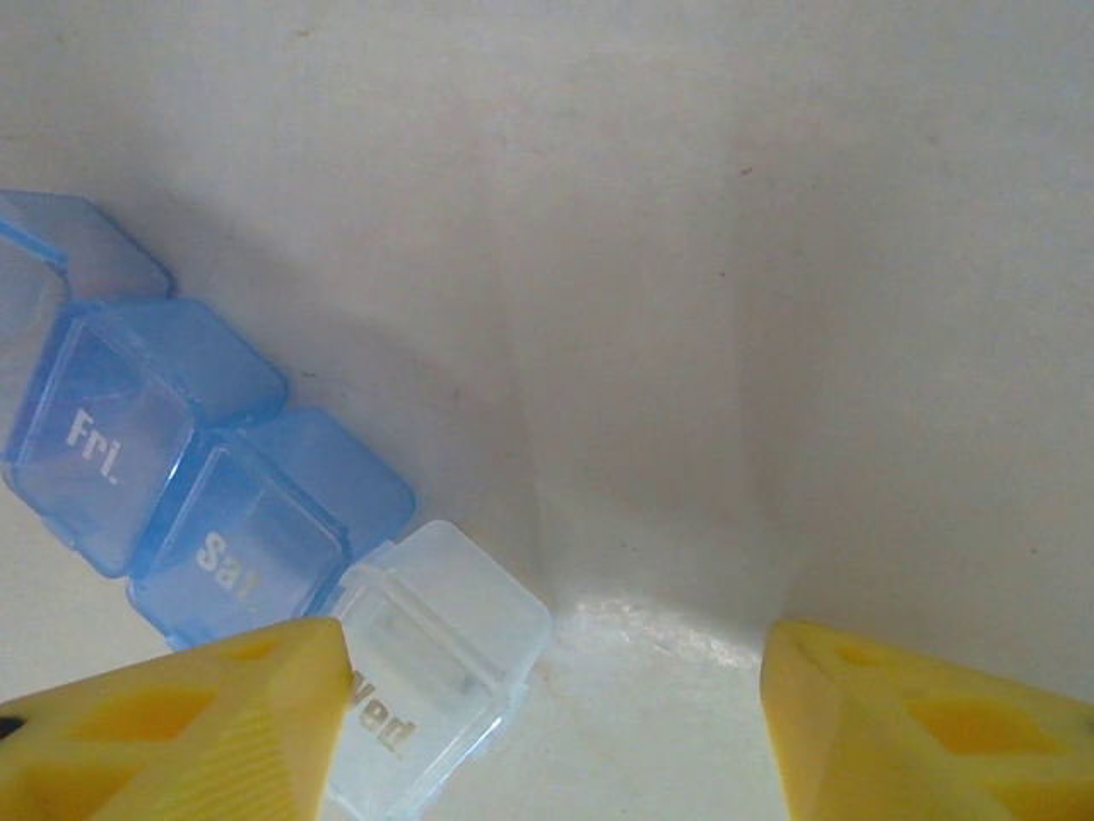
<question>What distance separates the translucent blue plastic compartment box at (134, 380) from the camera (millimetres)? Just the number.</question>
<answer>96</answer>
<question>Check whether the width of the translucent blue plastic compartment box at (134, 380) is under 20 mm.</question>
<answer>No</answer>
